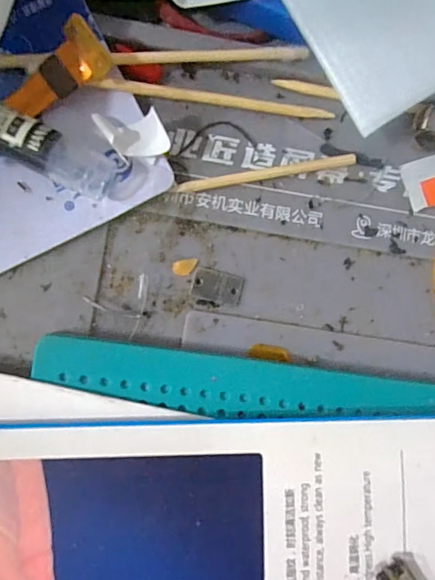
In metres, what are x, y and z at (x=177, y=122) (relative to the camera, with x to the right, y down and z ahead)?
(-0.009, -0.038, 0.104)

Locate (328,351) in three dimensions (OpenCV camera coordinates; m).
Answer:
(0.025, 0.014, 0.103)

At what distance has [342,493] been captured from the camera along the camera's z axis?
90 mm

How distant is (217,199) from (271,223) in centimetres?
1.4

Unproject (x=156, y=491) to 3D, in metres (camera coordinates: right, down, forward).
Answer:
(-0.012, 0.039, 0.089)

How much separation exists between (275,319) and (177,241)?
0.093 feet

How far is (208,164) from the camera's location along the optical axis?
0.104 m

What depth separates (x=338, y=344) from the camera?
0.340 feet

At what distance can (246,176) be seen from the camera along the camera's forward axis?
0.105 metres

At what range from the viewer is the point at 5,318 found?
0.097 meters

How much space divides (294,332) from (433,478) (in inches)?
1.59

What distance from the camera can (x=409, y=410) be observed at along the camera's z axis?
0.321 ft

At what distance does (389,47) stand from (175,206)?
5.5 cm

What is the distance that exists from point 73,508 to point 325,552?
5.0 cm

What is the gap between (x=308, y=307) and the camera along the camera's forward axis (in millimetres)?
105

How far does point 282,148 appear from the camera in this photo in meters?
0.106

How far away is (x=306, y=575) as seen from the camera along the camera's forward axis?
8.9 cm

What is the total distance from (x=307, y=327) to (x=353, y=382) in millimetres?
16
